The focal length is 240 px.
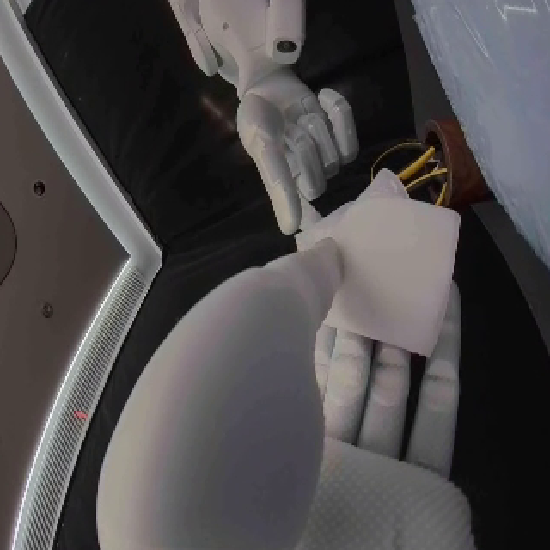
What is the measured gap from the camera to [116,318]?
116.4 centimetres

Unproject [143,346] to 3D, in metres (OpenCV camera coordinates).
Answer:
(-0.696, 0.284, 1.078)

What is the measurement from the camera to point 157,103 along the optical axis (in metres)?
1.01

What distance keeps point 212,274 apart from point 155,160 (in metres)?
0.65

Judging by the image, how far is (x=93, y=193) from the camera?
44.03 inches

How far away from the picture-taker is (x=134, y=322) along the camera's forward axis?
125.9cm

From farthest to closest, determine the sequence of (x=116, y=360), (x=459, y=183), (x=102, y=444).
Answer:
1. (x=116, y=360)
2. (x=102, y=444)
3. (x=459, y=183)

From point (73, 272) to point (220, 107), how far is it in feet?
3.38

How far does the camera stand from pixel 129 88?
3.125ft

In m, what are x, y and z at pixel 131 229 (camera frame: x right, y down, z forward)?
(-0.925, -0.264, 1.340)

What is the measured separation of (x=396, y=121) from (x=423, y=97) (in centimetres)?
61.4

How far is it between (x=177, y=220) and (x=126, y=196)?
0.38m

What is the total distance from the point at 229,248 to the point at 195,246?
1.107 ft

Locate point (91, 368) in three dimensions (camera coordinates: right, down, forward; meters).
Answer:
(-1.000, 0.373, 0.977)

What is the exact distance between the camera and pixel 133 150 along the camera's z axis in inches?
45.68

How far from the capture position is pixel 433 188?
241 mm

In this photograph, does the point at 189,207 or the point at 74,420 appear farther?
the point at 189,207

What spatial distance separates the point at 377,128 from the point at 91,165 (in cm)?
156.7

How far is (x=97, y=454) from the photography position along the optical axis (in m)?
0.78

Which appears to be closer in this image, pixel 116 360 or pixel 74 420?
pixel 74 420

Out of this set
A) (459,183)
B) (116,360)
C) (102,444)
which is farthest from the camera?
(116,360)

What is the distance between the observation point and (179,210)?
1.38m
